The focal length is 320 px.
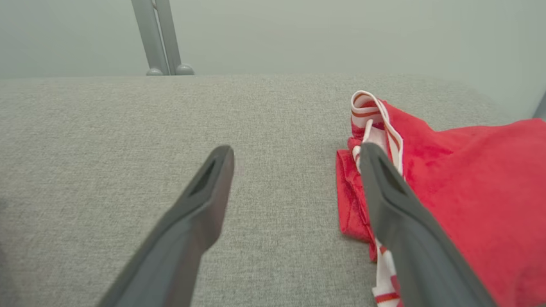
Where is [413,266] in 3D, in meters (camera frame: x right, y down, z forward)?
(0.031, 0.025, 0.070)

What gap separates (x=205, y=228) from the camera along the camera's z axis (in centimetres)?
8.2

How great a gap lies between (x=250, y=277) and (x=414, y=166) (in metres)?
0.131

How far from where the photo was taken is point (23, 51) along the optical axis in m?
0.694

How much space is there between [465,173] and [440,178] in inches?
0.74

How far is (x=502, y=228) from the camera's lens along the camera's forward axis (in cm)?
17.8

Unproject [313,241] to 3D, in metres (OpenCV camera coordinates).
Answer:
(0.026, 0.056, 0.206)

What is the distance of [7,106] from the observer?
343mm

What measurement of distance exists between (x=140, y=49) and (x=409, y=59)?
0.613 m

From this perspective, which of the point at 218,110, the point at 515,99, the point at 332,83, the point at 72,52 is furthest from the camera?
the point at 515,99

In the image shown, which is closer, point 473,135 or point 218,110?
point 473,135

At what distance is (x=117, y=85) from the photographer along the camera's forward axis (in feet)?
1.286

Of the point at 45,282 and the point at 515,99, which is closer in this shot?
the point at 45,282

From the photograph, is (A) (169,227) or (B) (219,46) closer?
(A) (169,227)

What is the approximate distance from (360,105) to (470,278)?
19.1cm

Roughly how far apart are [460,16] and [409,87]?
1.354 feet

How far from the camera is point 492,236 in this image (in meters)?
0.175

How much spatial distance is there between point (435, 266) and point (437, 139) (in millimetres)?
195

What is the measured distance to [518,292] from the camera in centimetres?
16.5

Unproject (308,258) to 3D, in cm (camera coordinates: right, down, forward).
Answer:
(2.2, 6.4, 19.7)

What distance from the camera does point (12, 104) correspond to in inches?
13.61

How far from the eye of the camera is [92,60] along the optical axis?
70.9 cm

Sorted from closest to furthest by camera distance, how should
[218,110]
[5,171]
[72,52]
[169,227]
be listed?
[169,227]
[5,171]
[218,110]
[72,52]
